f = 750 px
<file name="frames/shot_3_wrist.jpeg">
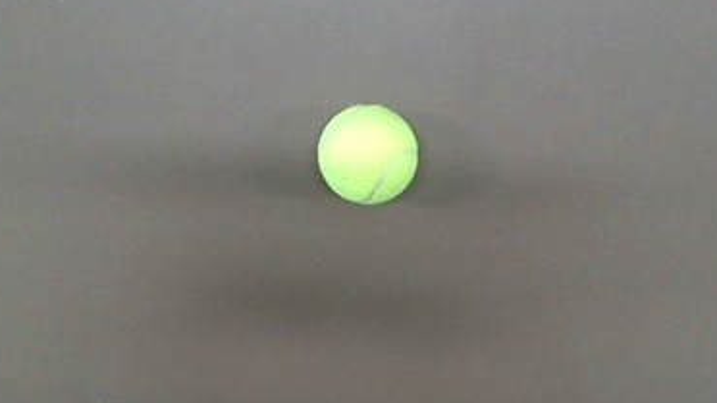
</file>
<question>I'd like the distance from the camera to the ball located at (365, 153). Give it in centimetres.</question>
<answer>The camera is 47.5 cm from the ball located at (365, 153).</answer>
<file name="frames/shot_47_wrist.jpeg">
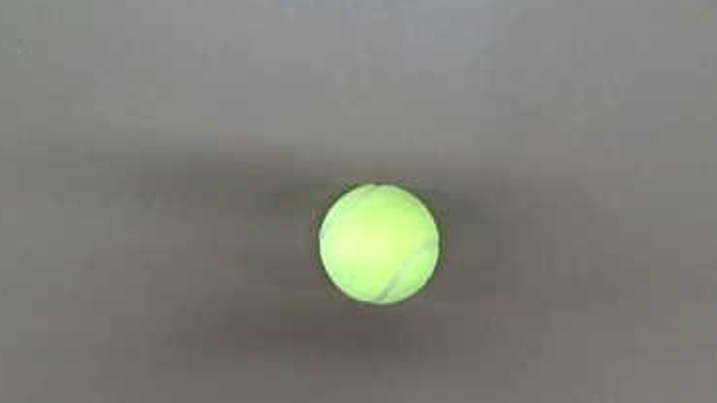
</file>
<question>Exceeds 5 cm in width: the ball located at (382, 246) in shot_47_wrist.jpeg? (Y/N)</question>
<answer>Y</answer>
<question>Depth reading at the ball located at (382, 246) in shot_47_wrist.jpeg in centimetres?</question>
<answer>Looks like 39.6 cm.</answer>
